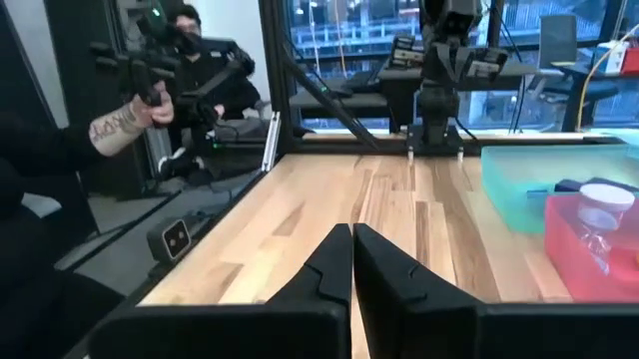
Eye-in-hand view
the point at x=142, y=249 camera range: 2035 mm
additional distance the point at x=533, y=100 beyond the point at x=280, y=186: 2210 mm
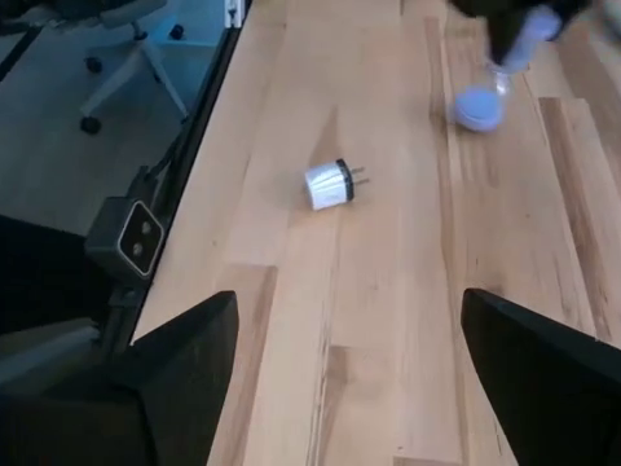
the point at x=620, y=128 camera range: 368 mm
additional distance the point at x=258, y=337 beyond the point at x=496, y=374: 201 mm
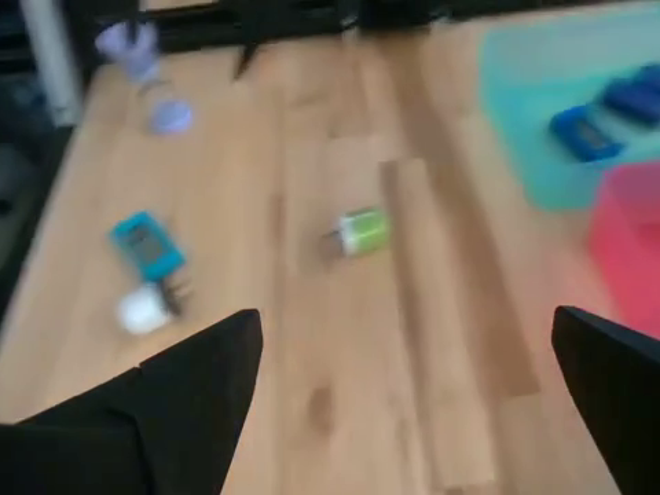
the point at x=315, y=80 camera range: 506 mm
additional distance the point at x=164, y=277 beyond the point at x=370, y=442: 95 mm
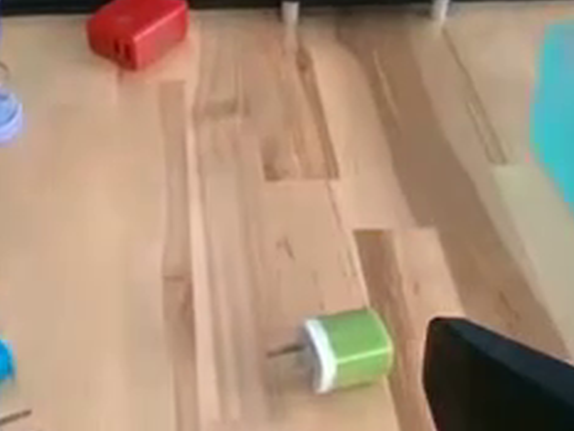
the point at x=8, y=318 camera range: 383 mm
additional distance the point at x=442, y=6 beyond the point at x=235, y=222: 147 mm
